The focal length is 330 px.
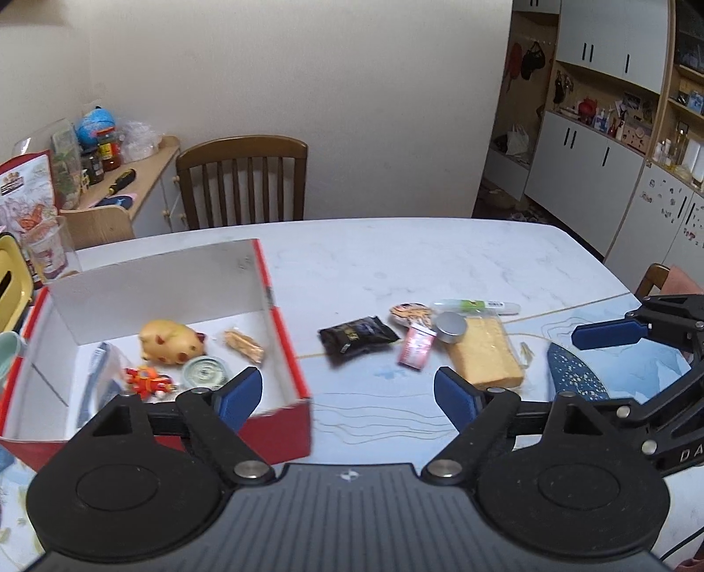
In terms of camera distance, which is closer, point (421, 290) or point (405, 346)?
point (405, 346)

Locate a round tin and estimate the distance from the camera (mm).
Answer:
(450, 328), 368 mm

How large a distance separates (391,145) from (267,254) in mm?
915

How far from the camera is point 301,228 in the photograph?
0.58 m

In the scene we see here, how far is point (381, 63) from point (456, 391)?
1225mm

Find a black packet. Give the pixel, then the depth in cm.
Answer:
[356, 336], 36.2 cm

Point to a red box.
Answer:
[290, 352]

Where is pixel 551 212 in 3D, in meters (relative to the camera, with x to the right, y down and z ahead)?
(1.641, -0.647, 2.233)

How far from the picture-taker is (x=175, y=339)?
0.32m

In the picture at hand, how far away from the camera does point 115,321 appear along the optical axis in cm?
33.7

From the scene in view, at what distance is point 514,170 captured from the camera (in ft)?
8.41

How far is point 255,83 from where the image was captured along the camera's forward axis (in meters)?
0.92

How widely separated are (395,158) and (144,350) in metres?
1.19

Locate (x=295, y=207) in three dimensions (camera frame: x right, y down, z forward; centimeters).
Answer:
(-19.1, -30.7, 115.9)

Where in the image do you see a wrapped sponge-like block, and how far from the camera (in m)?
(486, 357), 0.355 m

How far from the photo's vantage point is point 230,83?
0.89 m

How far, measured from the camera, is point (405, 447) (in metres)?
0.29

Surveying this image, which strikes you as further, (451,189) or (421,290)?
(451,189)

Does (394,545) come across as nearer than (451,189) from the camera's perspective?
Yes

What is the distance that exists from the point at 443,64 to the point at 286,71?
1.985 ft

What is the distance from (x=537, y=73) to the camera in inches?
84.13
